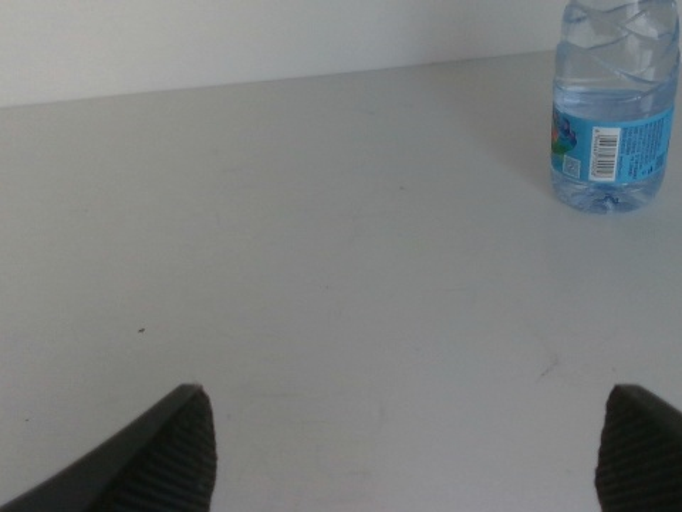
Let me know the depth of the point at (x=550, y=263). 35.3 cm
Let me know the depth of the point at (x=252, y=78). 61.6 cm
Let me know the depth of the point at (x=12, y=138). 59.3 cm
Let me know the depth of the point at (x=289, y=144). 51.2 cm
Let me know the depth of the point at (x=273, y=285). 37.5 cm
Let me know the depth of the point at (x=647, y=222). 36.8 cm
